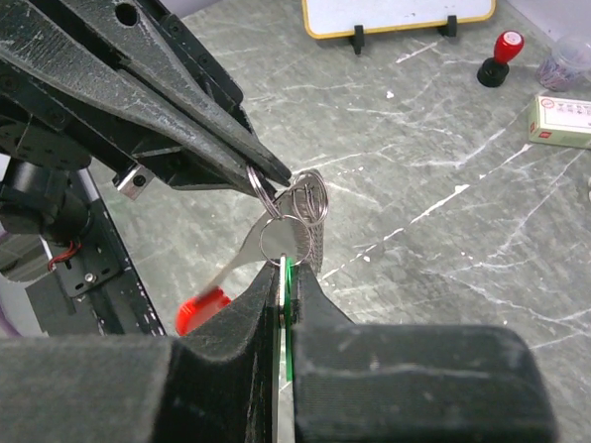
depth at the surface at (119,306) ... 479 millimeters
the surface at (329,172) to the surface at (381,221) dist ... 97 millimeters
distance from camera to the surface at (457,135) ... 549 millimeters
less depth (the surface at (305,81) vs the surface at (132,256)) ... the surface at (132,256)
